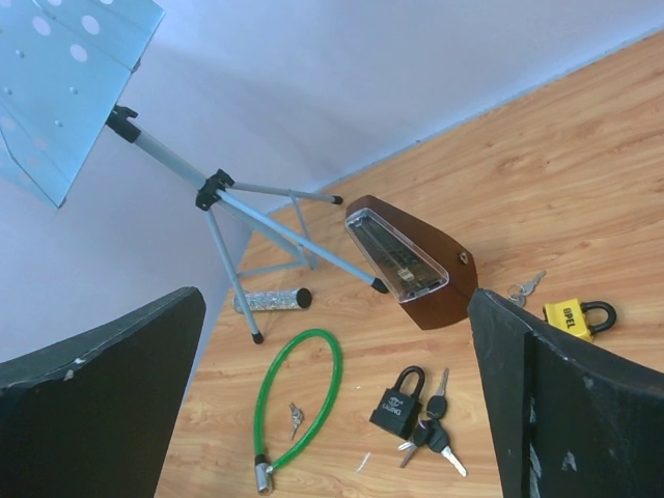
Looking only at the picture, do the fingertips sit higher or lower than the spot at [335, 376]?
higher

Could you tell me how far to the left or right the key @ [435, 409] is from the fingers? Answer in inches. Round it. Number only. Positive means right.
+4

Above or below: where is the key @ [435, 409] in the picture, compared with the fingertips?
below

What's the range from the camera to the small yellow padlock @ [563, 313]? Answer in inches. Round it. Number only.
18

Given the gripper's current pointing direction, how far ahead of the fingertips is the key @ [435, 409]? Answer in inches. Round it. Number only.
4

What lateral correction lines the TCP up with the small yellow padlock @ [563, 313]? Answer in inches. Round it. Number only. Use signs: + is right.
+9

